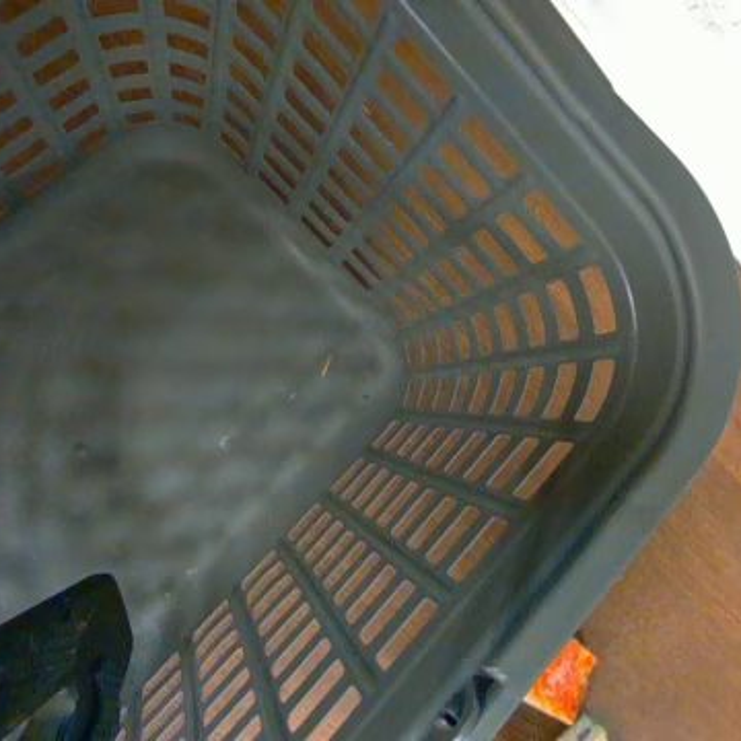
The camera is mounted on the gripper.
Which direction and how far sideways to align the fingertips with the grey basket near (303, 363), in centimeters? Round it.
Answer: My estimate is 10cm left.
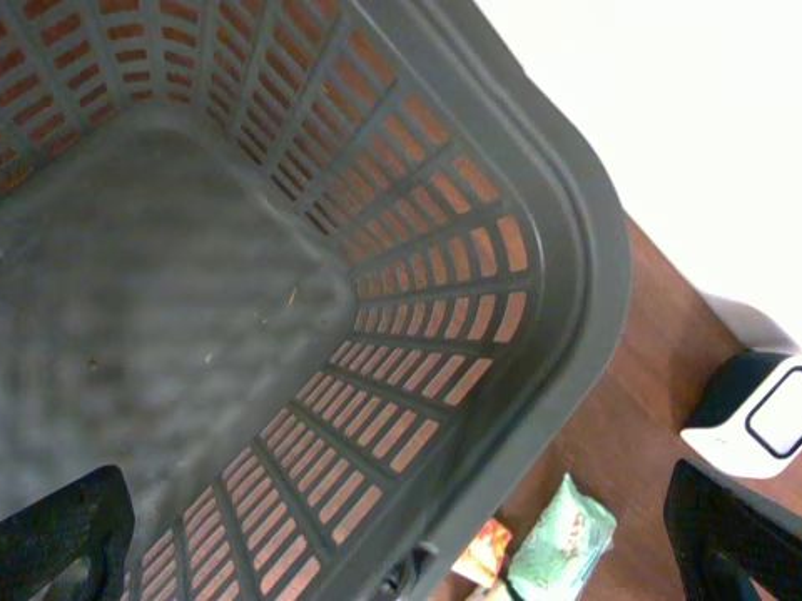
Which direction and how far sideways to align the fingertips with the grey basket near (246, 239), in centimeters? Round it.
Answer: My estimate is 12cm left.
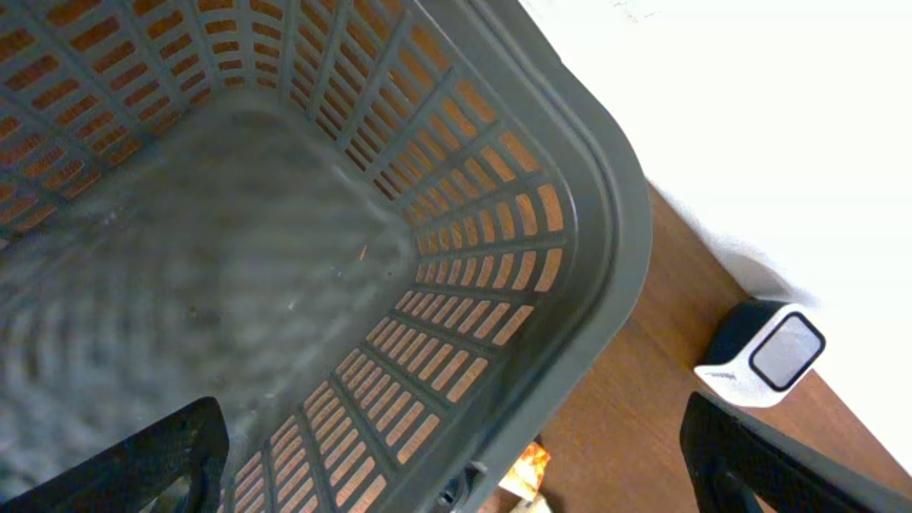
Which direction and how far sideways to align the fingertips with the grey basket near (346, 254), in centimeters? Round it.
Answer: My estimate is 10cm left.
